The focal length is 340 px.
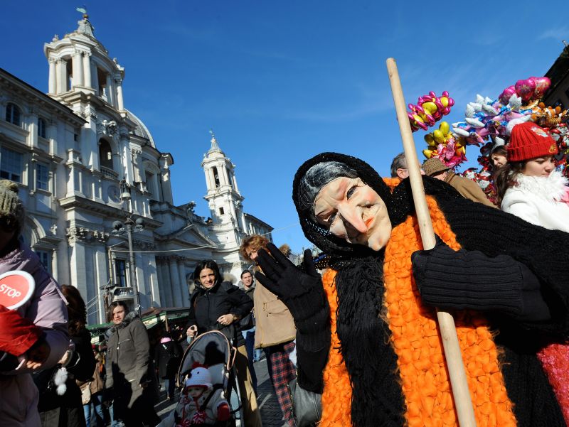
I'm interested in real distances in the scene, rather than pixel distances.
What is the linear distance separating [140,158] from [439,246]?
32151 mm

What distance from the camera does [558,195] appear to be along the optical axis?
1.79 m

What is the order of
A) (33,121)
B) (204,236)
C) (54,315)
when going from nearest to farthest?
(54,315), (33,121), (204,236)

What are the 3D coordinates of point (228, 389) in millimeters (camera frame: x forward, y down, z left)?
(3922, 2057, 651)

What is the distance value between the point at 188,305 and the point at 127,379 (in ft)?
90.2

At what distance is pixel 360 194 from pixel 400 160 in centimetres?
219

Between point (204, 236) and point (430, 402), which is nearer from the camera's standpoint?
point (430, 402)

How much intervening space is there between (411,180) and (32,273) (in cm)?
210

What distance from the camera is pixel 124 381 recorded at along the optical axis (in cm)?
504

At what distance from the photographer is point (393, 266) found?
1327mm

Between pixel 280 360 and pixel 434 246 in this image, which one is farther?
pixel 280 360

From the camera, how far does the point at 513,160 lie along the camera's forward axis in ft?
6.69

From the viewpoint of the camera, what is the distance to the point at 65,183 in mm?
20938

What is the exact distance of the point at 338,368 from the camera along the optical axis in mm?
1428

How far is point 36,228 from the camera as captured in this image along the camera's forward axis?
707 inches

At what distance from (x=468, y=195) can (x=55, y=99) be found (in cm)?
2704

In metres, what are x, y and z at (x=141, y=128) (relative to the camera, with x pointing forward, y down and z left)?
(37.34, -9.40, 15.83)

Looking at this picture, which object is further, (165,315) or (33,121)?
(33,121)

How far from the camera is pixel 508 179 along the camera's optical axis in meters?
2.06

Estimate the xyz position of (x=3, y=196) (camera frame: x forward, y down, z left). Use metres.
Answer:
(1.79, -0.09, 1.49)

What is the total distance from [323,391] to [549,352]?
866 millimetres

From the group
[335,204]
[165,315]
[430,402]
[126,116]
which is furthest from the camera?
[126,116]

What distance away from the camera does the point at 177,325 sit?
1516cm
